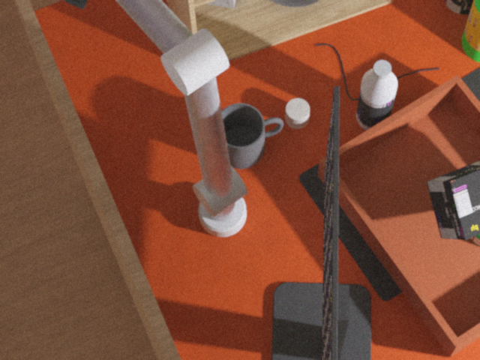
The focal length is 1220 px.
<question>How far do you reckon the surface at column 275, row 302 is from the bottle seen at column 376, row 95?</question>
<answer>0.40 m</answer>
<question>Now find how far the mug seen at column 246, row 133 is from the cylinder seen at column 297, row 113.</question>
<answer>0.10 m</answer>
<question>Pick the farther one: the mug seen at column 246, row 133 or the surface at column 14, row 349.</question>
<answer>the surface at column 14, row 349</answer>
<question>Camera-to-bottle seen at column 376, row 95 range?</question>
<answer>2.11 m</answer>
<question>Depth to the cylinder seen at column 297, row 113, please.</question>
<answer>2.22 m</answer>
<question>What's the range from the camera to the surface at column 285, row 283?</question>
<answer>2.13 m</answer>
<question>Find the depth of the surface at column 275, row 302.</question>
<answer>2.12 m</answer>
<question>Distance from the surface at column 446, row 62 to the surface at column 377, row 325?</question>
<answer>0.53 m</answer>
